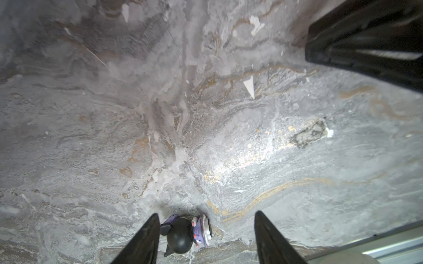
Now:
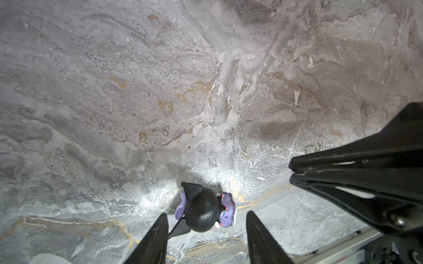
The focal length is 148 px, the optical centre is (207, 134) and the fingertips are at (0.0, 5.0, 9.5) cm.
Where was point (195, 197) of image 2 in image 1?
[168, 232]
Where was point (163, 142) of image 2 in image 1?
[138, 194]
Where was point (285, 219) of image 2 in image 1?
[291, 218]
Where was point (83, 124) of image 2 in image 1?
[94, 201]
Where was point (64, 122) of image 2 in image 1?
[87, 203]
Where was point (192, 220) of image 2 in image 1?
[172, 247]
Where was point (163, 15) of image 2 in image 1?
[86, 111]
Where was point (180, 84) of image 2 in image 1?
[125, 151]
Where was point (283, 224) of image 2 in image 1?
[290, 223]
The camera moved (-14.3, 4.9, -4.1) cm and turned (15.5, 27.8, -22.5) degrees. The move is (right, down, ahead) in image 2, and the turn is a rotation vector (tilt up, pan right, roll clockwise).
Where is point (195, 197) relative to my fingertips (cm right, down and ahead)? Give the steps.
Match in image 1: (168, 232)
Lens distortion: small
Without the rotation = (168, 232) rotated by (-15.5, -27.8, 22.5) degrees = (-52, 315)
Shift in x = -52 - 195 = -247 px
Pixels from centre = -52 - 207 = -259 px
Depth = (focal length * move right - pixels from centre * move ahead) / shift = (148 * (-14.3) - (-259) * (-4.1)) / (-247) = (-2116.4 - 1061.9) / (-247) = -3178.3 / (-247) = 12.9 cm
Right of the camera ~ -1.1 cm
Down from the camera ~ 5.1 cm
From the fingertips = (right, down, depth) - fingertips = (-1.1, 5.1, 12.9) - (0.0, 5.0, 9.5) = (-1.1, 0.1, 3.4) cm
Would closing now pinch that exact spot? no
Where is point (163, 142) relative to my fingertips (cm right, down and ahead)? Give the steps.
Match in image 1: (138, 194)
Lens distortion: small
Without the rotation = (138, 194) rotated by (-15.5, -27.8, 22.5) degrees = (-74, 224)
Shift in x = -74 - 163 = -237 px
Pixels from centre = -74 - 207 = -281 px
Depth = (focal length * move right - pixels from centre * move ahead) / shift = (148 * (-14.3) - (-281) * (-4.1)) / (-237) = (-2116.4 - 1152.1) / (-237) = -3268.5 / (-237) = 13.8 cm
Right of the camera = (x - centre x) * depth / focal length = (163 - 207) * 13.8 / 148 = -4.1 cm
Down from the camera = (y - centre y) * depth / focal length = (142 - 134) * 13.8 / 148 = 0.7 cm
From the fingertips = (right, down, depth) - fingertips = (-4.1, 0.7, 13.8) - (0.0, 5.0, 9.5) = (-4.1, -4.3, 4.3) cm
Would closing now pinch that exact spot? no
